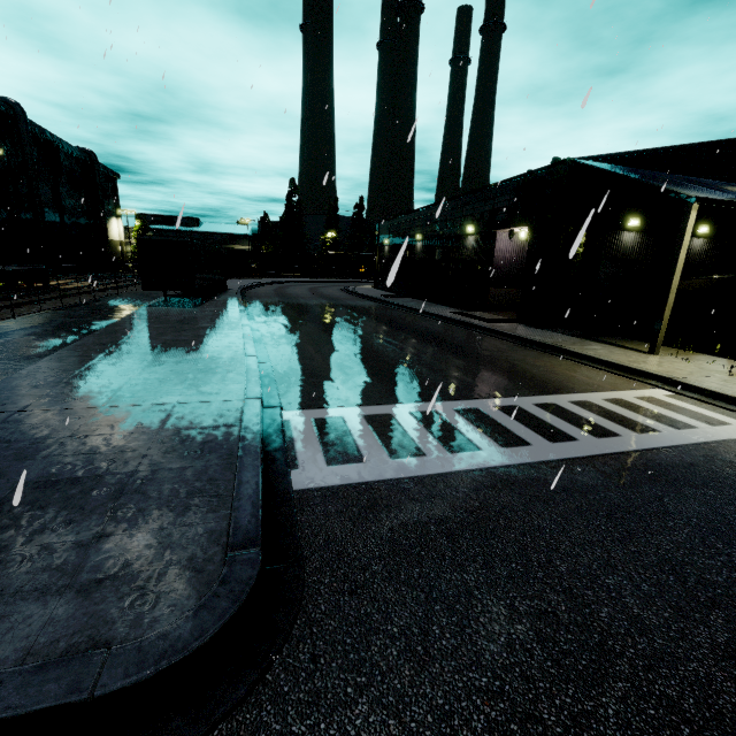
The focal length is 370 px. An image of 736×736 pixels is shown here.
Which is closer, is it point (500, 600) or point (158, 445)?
point (500, 600)

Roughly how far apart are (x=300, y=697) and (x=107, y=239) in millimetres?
66679

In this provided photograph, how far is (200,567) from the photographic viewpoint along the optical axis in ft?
11.1

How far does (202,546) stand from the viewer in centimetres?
363

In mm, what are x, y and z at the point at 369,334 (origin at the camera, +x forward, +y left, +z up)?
(16812, -79, 1550)

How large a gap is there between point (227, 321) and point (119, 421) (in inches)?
439

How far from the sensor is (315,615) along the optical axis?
327cm

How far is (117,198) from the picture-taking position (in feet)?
204

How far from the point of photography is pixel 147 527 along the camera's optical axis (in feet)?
12.7

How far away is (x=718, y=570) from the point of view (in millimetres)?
3990

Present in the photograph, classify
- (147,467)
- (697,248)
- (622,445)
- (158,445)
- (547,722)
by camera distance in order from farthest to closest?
(697,248) → (622,445) → (158,445) → (147,467) → (547,722)

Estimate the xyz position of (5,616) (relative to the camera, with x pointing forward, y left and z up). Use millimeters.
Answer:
(2850, 2810, -1928)

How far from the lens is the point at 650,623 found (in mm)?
3340

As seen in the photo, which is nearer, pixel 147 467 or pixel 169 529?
pixel 169 529

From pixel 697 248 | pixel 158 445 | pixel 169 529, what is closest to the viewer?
pixel 169 529

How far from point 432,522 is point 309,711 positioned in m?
2.36

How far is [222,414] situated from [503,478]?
4921 mm

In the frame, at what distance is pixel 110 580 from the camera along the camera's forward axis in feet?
10.5

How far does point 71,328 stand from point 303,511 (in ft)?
52.1

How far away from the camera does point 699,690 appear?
281 cm

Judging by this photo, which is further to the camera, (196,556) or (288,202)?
(288,202)

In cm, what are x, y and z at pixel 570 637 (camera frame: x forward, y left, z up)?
(318, -175, -233)

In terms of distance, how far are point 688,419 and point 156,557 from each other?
10.5m
